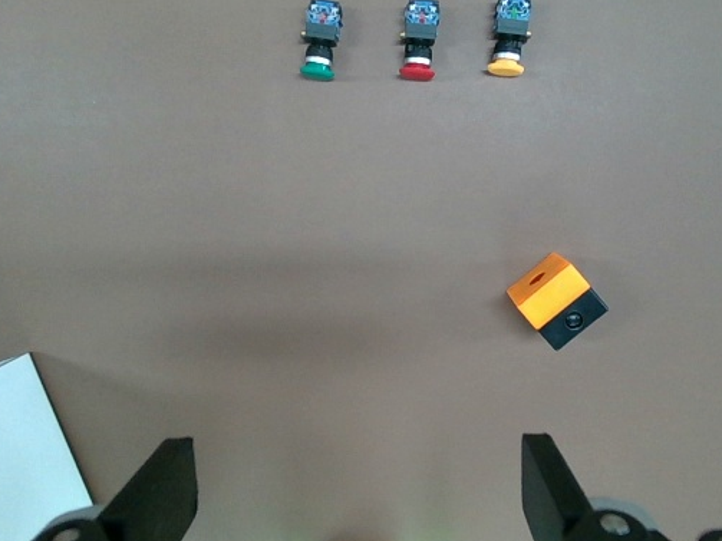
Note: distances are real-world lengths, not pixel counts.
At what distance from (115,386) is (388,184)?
424 mm

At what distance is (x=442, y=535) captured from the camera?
2.359 feet

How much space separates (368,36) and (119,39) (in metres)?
0.28

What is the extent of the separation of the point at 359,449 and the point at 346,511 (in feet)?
0.29

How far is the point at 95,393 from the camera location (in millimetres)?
722

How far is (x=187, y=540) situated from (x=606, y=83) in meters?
0.77

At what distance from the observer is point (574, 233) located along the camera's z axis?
624 mm

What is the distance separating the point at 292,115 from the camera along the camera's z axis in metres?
0.63

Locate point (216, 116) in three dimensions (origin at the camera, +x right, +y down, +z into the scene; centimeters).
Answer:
(-16.5, -17.6, 63.7)

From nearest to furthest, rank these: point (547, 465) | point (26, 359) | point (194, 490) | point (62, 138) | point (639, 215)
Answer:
point (547, 465)
point (194, 490)
point (639, 215)
point (62, 138)
point (26, 359)

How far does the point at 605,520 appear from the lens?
0.11 metres

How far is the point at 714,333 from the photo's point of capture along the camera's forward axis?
2.072ft

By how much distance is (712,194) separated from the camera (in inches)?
23.61

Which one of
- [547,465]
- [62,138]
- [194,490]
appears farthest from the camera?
[62,138]

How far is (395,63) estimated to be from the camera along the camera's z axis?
0.61 meters

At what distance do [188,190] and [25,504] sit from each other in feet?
1.27

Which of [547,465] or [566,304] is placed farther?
[566,304]

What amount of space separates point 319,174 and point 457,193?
15.9 centimetres

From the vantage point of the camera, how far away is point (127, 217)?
671 millimetres

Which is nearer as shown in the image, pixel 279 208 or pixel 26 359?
pixel 279 208

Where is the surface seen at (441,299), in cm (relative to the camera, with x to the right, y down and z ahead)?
(9.5, 3.3, 65.5)

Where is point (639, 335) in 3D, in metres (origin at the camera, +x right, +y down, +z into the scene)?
(0.330, 0.077, 0.641)
